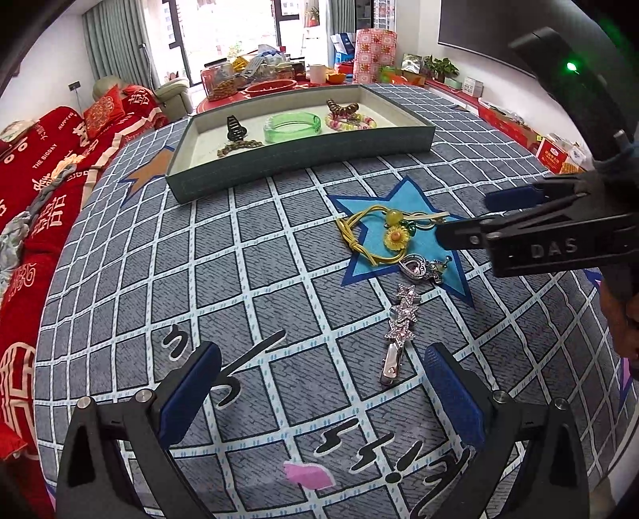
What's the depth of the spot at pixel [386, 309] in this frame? 14.2 centimeters
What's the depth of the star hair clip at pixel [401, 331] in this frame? 12.5 centimeters
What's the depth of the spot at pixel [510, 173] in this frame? 23.8 centimeters
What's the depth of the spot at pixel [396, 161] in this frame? 23.5 centimeters
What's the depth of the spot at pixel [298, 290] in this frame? 15.2 centimeters
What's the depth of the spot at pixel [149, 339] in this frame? 13.4 centimeters
